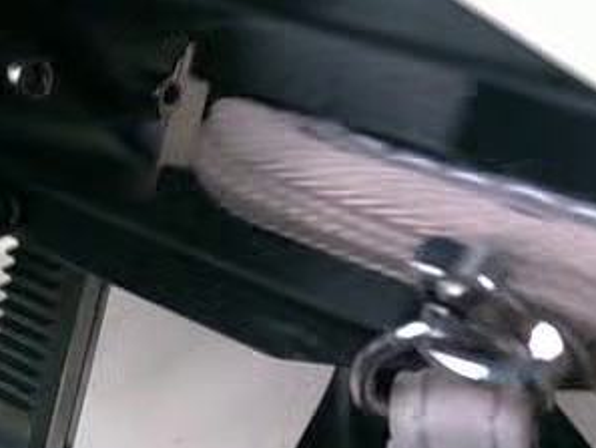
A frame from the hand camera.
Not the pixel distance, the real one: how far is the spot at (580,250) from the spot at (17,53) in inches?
Measured in 3D, the distance from the spot at (580,250) to the spot at (17,53) is 2.3 inches.

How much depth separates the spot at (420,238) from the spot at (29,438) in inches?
Measured from the camera, the spot at (29,438) sits behind the spot at (420,238) by 2.1 inches.

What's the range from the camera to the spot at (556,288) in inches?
The spot at (556,288) sits 2.4 inches from the camera.

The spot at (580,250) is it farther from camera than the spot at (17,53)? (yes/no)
no

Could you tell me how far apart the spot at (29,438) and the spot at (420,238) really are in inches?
The vector from the spot at (29,438) to the spot at (420,238) has a length of 3.1 inches.

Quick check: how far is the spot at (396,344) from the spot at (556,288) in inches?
The 3D distance between the spot at (396,344) and the spot at (556,288) comes to 0.5 inches.

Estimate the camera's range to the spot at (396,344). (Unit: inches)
From the lens, the spot at (396,344) is about 2.4 inches away.

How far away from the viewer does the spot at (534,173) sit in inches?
Measured from the camera, the spot at (534,173) is 2.6 inches away.

